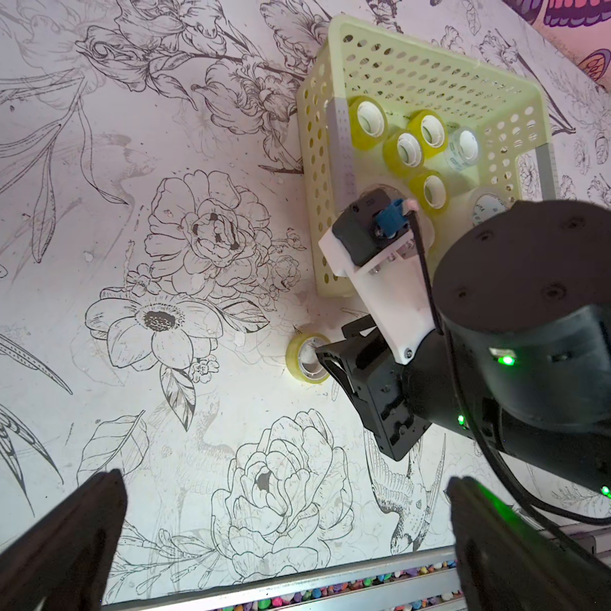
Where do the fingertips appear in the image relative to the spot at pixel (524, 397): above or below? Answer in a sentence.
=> The fingertips appear below the spot at pixel (524, 397) in the image.
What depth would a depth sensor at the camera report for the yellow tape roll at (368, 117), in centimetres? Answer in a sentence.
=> The scene depth at the yellow tape roll at (368, 117) is 35.5 centimetres.
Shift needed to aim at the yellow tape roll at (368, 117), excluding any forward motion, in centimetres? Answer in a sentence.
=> Along its own axes, the gripper should go toward the yellow tape roll at (368, 117) by 8.6 centimetres right and 8.5 centimetres up.
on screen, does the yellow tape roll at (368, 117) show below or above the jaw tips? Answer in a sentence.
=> The yellow tape roll at (368, 117) appears above the jaw tips in the camera image.
